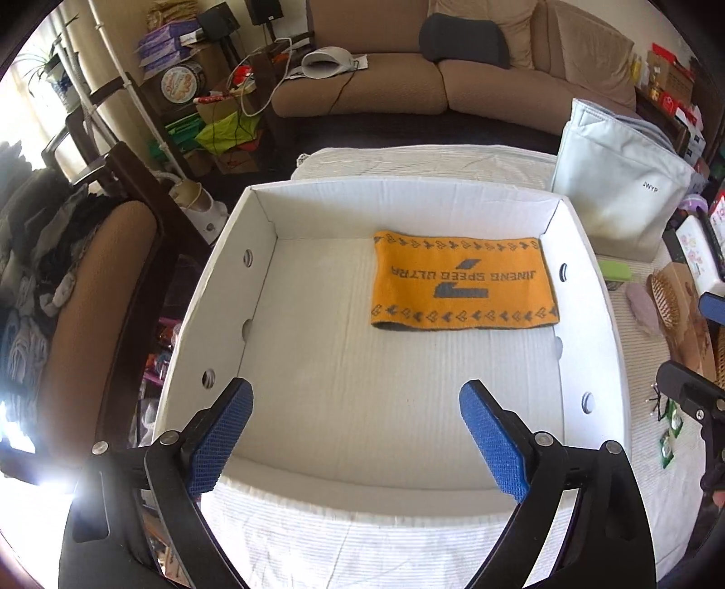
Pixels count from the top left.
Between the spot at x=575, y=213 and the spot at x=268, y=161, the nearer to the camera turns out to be the spot at x=575, y=213.
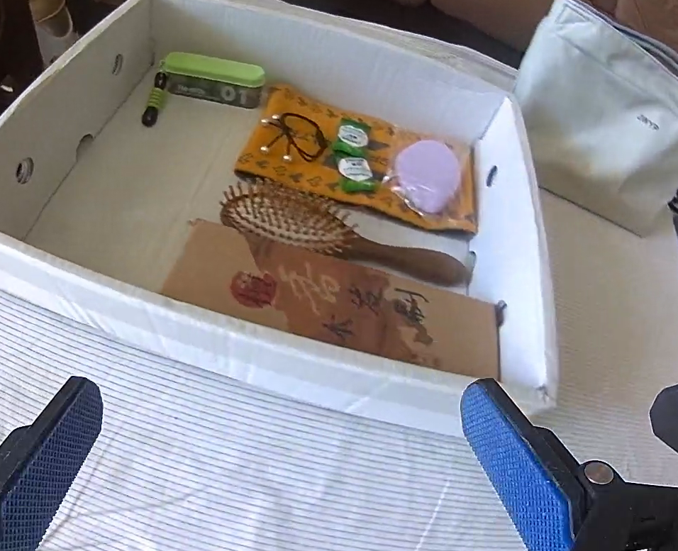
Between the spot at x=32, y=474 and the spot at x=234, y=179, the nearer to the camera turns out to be the spot at x=32, y=474.
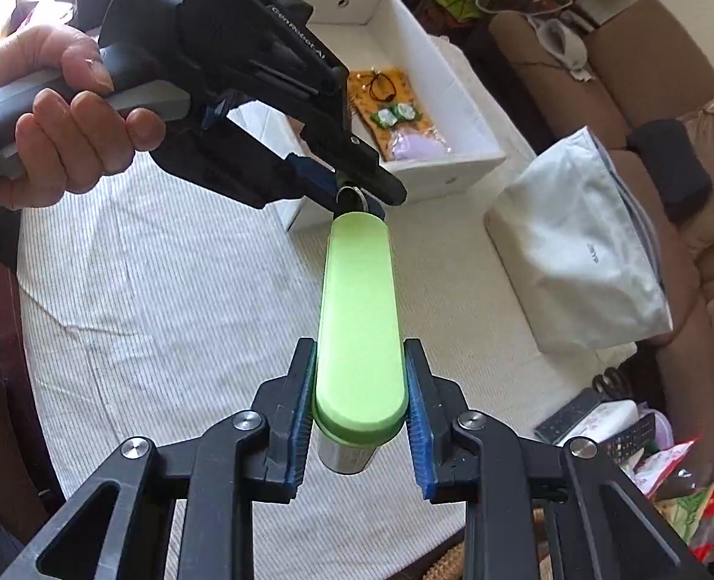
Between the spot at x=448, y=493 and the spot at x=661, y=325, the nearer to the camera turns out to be the spot at x=448, y=493.
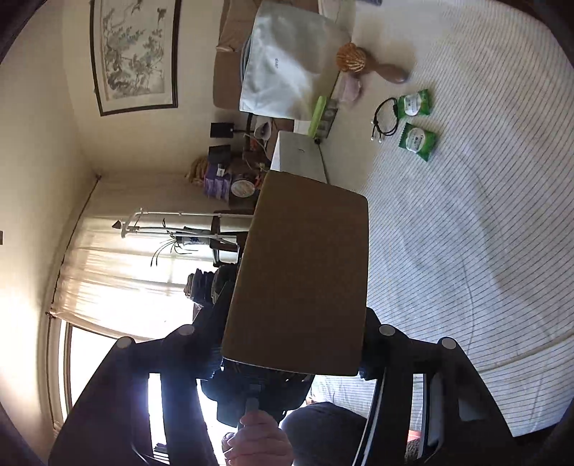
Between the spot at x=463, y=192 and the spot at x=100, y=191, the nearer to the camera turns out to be the spot at x=463, y=192.
